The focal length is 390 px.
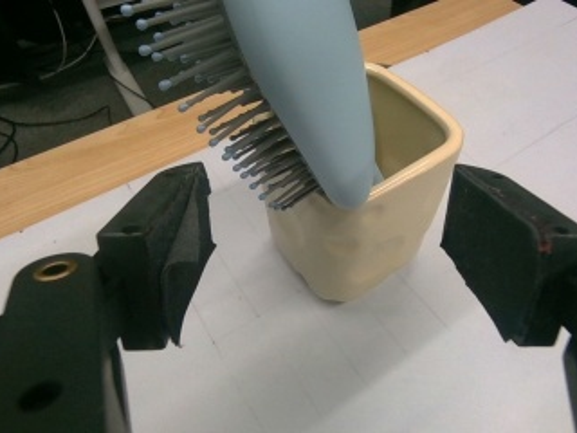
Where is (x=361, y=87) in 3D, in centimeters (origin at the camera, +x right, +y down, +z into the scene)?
(2.2, -3.9, 11.6)

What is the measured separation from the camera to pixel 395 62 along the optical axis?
41.3 cm

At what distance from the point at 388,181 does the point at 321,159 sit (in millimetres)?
55

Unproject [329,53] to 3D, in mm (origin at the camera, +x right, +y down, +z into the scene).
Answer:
(11, -44, 104)

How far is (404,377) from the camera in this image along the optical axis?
0.217 m

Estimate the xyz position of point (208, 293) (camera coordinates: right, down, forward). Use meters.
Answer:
(-0.051, 0.049, 0.253)

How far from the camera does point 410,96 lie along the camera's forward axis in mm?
194

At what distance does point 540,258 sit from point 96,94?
165.6cm

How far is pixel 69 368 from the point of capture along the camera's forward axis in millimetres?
54

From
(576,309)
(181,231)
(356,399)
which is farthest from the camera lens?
(356,399)

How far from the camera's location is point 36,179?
343 mm

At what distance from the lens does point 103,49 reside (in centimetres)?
155.5

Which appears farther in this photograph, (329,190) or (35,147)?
(35,147)

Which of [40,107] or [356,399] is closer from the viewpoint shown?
[356,399]

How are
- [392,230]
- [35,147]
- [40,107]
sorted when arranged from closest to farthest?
[392,230]
[35,147]
[40,107]

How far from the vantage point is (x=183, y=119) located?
37.9 cm

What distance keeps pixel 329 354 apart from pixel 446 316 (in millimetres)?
77

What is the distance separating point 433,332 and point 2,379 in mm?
223

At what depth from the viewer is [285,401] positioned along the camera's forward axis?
0.213 meters

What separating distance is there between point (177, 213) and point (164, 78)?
1578 millimetres

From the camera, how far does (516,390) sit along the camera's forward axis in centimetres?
21.0

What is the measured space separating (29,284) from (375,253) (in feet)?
0.511

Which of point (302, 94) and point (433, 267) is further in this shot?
point (433, 267)
